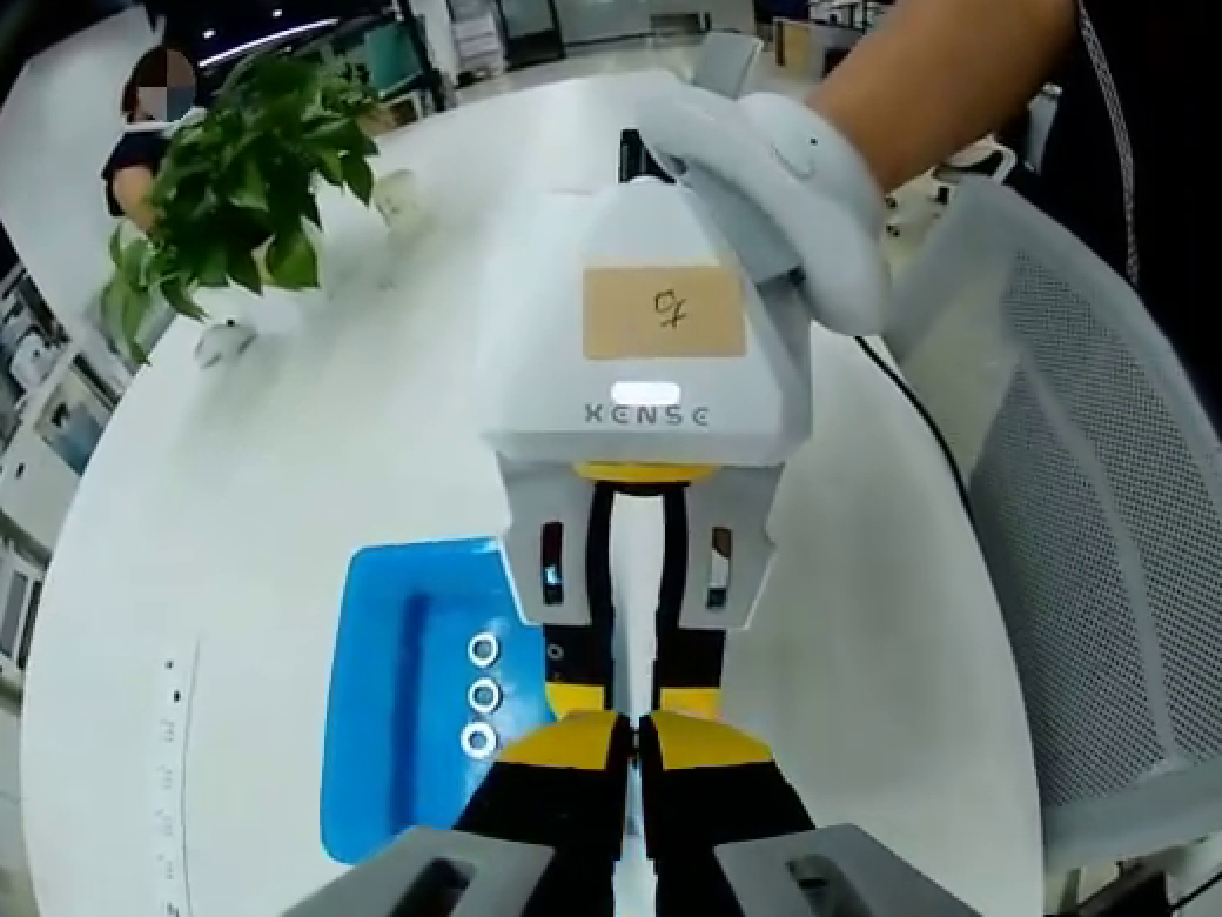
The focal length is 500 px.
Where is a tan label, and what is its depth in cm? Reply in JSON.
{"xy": [645, 311], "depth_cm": 7.5}
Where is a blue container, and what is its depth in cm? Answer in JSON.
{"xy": [398, 770], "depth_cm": 21.7}
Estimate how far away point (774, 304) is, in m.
0.092
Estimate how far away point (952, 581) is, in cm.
24.0
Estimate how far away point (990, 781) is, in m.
0.176
